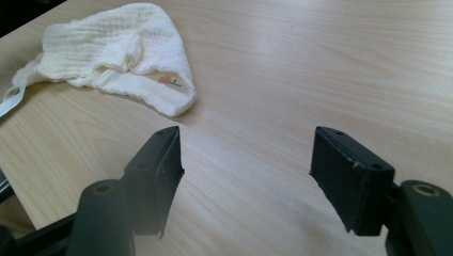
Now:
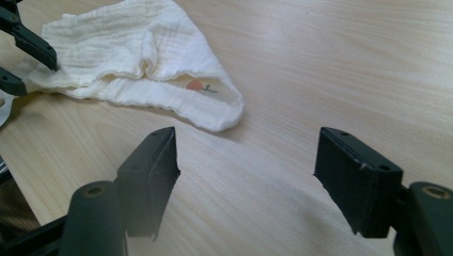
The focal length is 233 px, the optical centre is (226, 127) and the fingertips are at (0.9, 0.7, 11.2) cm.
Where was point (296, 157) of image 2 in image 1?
[283, 162]
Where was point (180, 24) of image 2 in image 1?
[162, 28]
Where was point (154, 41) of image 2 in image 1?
[140, 42]
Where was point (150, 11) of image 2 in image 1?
[141, 16]
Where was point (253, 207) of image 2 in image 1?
[243, 211]
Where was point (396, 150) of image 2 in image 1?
[377, 152]
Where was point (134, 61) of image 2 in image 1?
[122, 56]
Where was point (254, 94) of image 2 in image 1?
[244, 104]
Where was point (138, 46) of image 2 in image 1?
[127, 44]
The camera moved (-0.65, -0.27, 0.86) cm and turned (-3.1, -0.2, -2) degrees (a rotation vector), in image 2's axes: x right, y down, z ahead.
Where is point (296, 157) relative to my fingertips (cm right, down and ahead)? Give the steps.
Match in image 1: (283, 162)
Lens distortion: small
Corrected for the turn = (283, 162) rotated by (3.1, 0.2, 2) degrees = (282, 151)
Shift in x = 282 - 296 = -14 px
Pixels from centre = 282 - 226 = 56 px
Depth = (focal length * move right - pixels from centre * move ahead) / shift = (233 * (-0.65) - 56 * 0.86) / (-14) = (-151.45 - 48.16) / (-14) = -199.61 / (-14) = 14.3 cm
Right of the camera = (x - centre x) * depth / focal length = (296 - 226) * 14.3 / 233 = 4.3 cm
Down from the camera = (y - centre y) * depth / focal length = (157 - 127) * 14.3 / 233 = 1.8 cm
Offset = (right, down, depth) - fingertips = (4.3, 1.8, 14.3) - (0.9, 0.7, 11.2) = (3.4, 1.1, 3.1) cm
Between the fingers? no
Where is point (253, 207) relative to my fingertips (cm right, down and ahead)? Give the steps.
Match in image 1: (243, 211)
Lens distortion: small
Corrected for the turn = (243, 211) rotated by (3.1, 0.2, 2) degrees = (241, 198)
Shift in x = 241 - 253 = -12 px
Pixels from centre = 241 - 226 = 15 px
Depth = (focal length * move right - pixels from centre * move ahead) / shift = (233 * (-0.65) - 15 * 0.86) / (-12) = (-151.45 - 12.9) / (-12) = -164.35 / (-12) = 13.7 cm
Right of the camera = (x - centre x) * depth / focal length = (253 - 226) * 13.7 / 233 = 1.6 cm
Down from the camera = (y - centre y) * depth / focal length = (207 - 127) * 13.7 / 233 = 4.7 cm
Offset = (right, down, depth) - fingertips = (1.6, 4.7, 13.7) - (0.9, 0.7, 11.2) = (0.7, 4.0, 2.5) cm
Between the fingers? no
